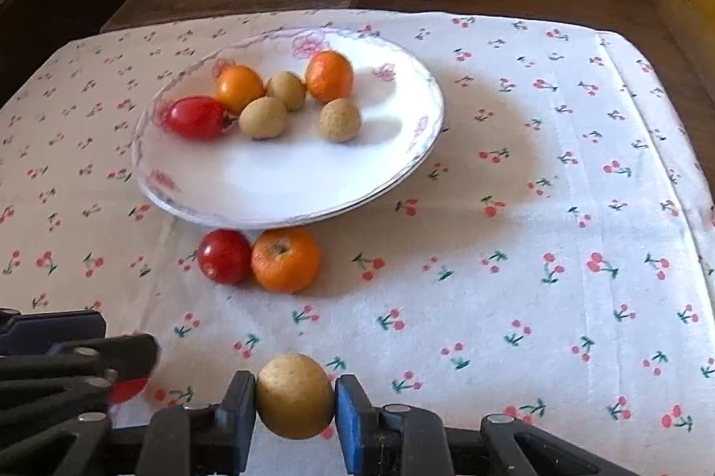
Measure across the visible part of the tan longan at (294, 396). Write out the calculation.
Real span ≈ 2.6 cm
Opposite edges: (294, 353), (294, 439)
Apparent span = 439 - 353 = 86 px
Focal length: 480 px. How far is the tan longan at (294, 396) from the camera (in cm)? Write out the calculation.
Depth = focal length · real span / apparent span = 480 · 2.6 / 86 = 14.5 cm
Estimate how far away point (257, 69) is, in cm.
32.0
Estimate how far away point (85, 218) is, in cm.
28.6
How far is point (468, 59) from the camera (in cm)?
31.6
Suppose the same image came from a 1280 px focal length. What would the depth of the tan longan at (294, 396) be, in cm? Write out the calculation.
Depth = focal length · real span / apparent span = 1280 · 2.6 / 86 = 38.7 cm
